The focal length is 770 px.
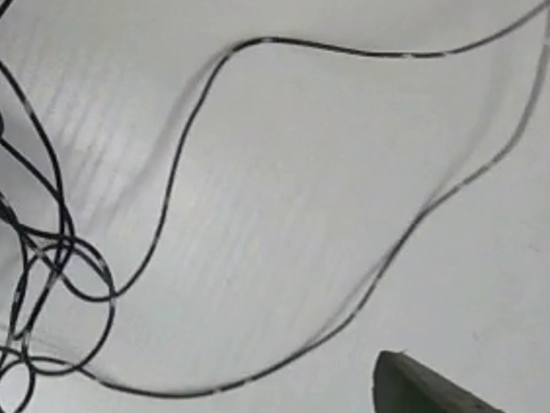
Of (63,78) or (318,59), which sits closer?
(63,78)

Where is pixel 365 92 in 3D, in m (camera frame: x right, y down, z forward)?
(0.028, -0.037, 0.260)

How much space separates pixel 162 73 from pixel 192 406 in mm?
110

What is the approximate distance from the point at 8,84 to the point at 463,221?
0.18 m

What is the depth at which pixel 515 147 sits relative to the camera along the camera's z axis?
0.996 feet

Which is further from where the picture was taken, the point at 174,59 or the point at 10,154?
the point at 174,59

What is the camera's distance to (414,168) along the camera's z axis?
0.28 meters

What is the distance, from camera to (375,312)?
0.934 feet

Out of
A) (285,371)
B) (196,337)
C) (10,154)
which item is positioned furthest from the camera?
(285,371)

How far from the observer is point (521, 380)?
1.116 ft

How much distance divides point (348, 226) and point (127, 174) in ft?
0.28

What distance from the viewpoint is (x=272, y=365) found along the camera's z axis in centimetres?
26.4

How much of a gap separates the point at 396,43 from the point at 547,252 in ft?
0.40

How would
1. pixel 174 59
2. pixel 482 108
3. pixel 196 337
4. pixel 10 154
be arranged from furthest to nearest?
1. pixel 482 108
2. pixel 196 337
3. pixel 174 59
4. pixel 10 154

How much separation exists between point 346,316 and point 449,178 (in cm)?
6.4

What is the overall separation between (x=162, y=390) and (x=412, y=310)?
0.347 ft

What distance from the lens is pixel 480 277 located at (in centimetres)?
31.1

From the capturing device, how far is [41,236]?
208mm

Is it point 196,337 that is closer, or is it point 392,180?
point 196,337

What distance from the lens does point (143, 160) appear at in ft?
0.72

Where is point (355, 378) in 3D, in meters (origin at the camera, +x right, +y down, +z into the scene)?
(0.029, 0.066, 0.287)

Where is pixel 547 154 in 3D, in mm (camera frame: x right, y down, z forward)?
(104, -19, 314)

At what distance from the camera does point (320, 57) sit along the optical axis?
247 mm
